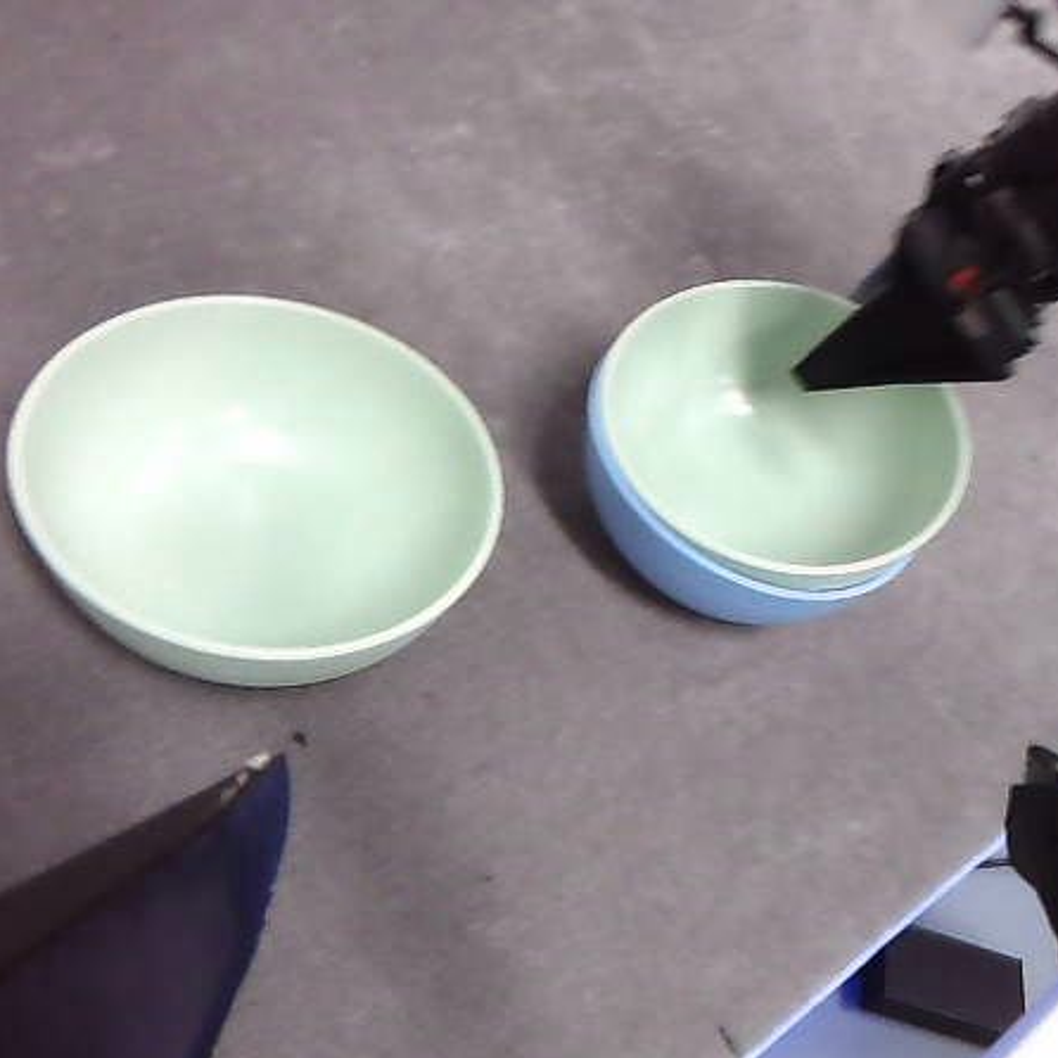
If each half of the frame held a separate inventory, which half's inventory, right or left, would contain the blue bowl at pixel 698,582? right
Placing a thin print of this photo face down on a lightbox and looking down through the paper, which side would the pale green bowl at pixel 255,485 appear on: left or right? right
